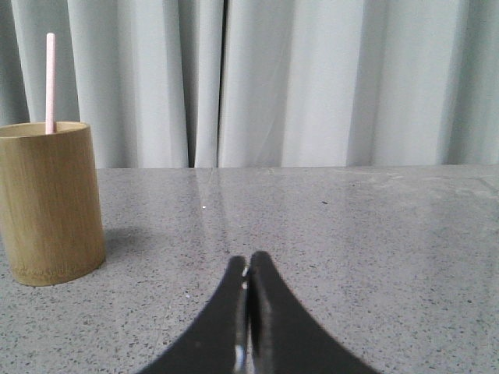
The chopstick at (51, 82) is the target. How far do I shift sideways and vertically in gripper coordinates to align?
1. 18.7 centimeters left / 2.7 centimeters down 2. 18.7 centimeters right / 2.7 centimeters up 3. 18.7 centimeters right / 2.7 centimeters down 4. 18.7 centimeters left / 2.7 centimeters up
4.
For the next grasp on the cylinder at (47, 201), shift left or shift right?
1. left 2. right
1.
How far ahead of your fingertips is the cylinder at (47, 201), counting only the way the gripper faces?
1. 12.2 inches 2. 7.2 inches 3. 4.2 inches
2.
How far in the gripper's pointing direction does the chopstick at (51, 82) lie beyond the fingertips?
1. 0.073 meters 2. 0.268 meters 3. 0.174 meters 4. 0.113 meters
2.
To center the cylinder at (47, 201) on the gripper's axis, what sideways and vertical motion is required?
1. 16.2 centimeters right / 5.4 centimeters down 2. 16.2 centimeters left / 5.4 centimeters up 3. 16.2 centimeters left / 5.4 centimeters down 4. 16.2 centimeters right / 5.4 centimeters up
3.
